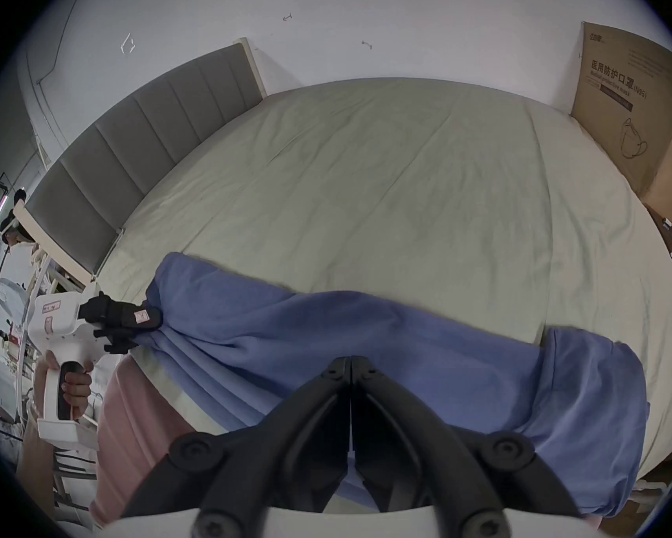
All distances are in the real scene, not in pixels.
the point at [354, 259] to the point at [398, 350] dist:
10.4 centimetres
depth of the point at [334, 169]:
33.0 centimetres
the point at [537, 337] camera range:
14.1 centimetres
